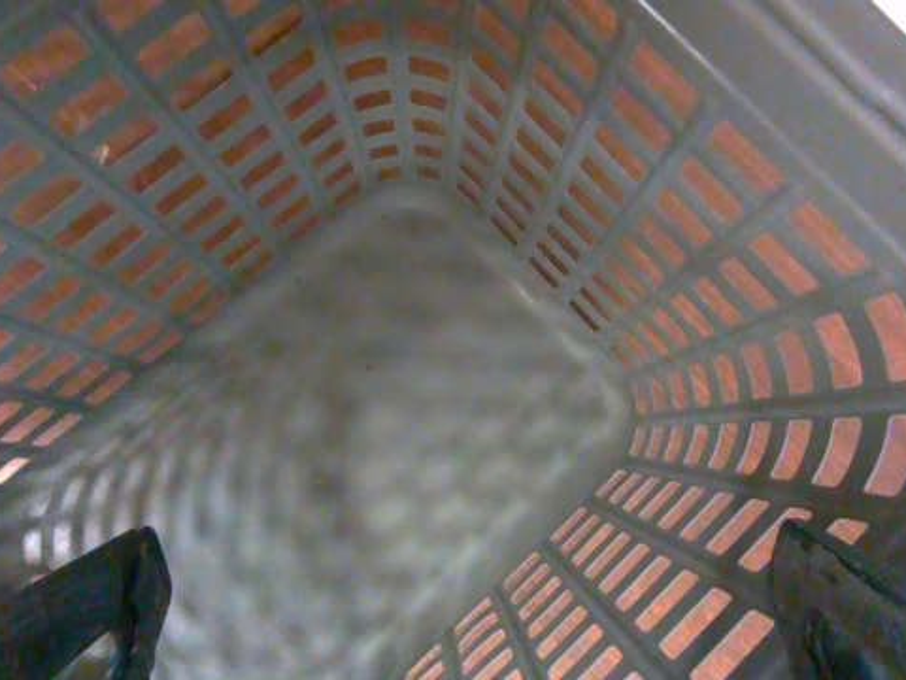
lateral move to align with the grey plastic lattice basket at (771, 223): right: 4 in
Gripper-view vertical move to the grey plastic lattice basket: up
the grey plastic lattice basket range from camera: 8 in
